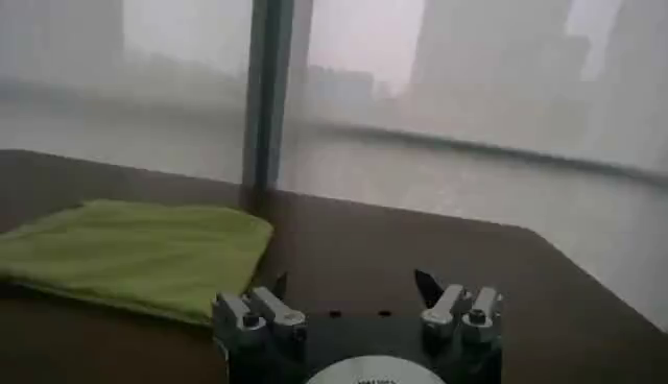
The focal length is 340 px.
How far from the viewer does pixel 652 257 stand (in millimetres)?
717

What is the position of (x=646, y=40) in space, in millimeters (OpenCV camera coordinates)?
(562, -284, 612)

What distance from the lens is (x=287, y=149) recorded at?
69.6cm

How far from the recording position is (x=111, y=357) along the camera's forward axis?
0.258 meters

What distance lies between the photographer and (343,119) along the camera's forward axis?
676mm

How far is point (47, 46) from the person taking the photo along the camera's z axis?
673 mm

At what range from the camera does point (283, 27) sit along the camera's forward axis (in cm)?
63.8

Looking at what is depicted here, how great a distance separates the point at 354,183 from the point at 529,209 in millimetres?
369

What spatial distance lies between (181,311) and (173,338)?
0.025 meters

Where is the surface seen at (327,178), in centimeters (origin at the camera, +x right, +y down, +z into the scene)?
(-1.9, -3.7, 70.6)

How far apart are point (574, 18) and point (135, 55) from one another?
2.737 feet

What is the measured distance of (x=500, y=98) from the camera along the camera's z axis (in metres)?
0.652

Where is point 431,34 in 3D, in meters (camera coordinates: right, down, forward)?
(0.177, -0.301, 0.629)

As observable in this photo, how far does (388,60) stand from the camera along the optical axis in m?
0.644

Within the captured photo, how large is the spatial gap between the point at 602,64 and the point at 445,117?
0.986ft

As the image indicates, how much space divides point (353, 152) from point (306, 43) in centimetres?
22.7

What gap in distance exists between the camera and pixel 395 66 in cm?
64.7

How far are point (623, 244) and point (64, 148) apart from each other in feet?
3.969
